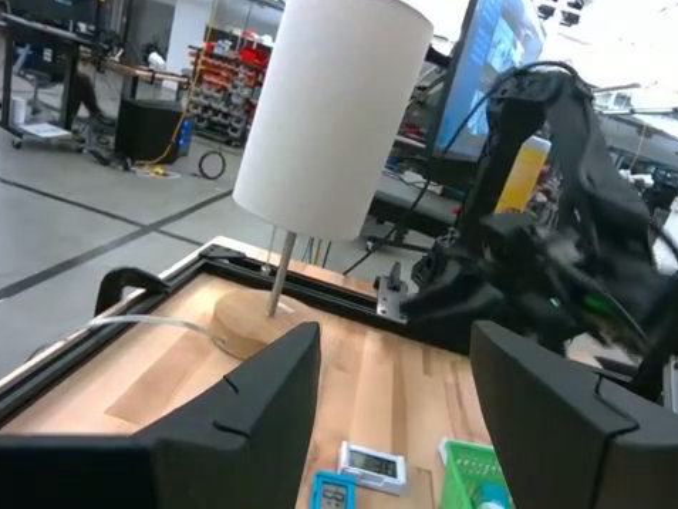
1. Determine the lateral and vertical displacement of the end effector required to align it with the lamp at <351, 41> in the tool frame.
left 1.6 cm and up 9.1 cm
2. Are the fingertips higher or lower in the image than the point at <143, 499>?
higher
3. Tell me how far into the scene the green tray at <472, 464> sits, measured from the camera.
41.8 cm
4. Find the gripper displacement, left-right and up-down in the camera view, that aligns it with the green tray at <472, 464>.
right 9.3 cm and down 26.4 cm
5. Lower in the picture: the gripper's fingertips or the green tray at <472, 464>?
the green tray at <472, 464>
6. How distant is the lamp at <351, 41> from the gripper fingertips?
29.9 cm
